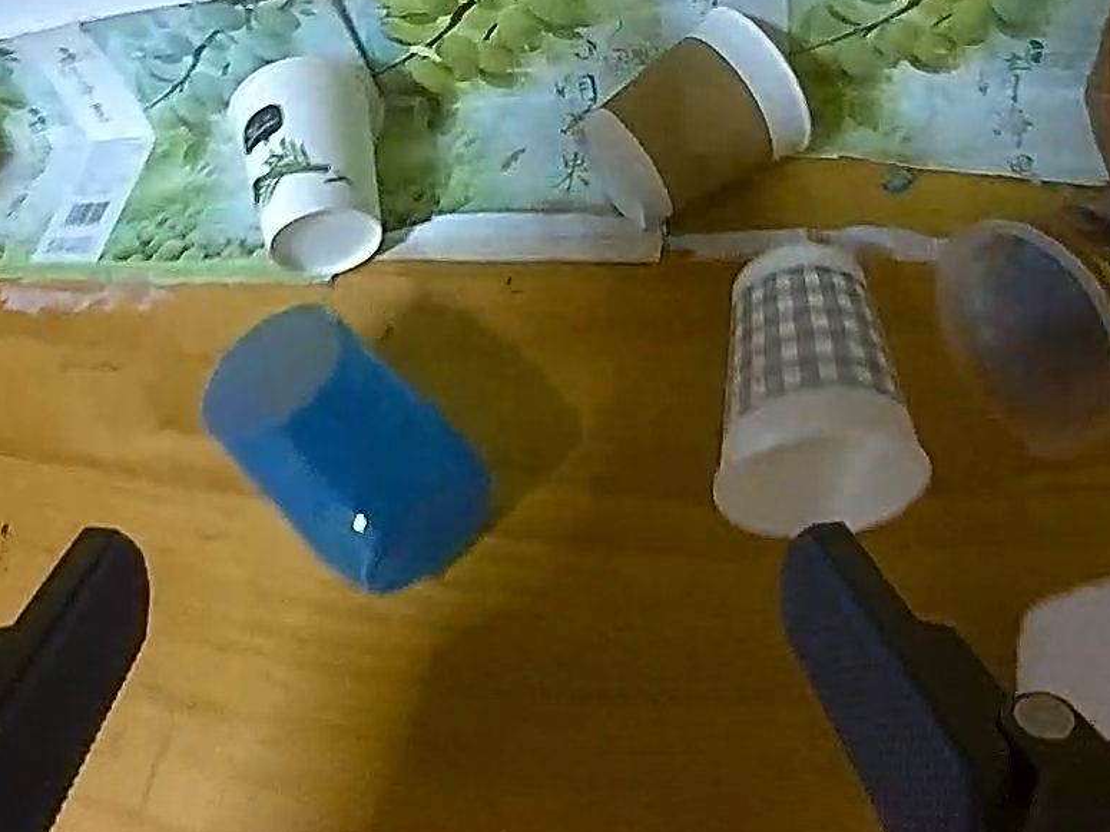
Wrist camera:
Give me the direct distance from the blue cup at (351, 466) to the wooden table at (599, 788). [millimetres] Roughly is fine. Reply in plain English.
Taking depth into account, the blue cup at (351, 466) and the wooden table at (599, 788) are 140 mm apart.
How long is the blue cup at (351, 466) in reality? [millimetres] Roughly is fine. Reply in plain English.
The estimate for the length of the blue cup at (351, 466) is 115 mm.
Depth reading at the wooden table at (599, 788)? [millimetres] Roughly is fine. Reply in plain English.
Relative to the camera, the wooden table at (599, 788) sits at a depth of 260 mm.
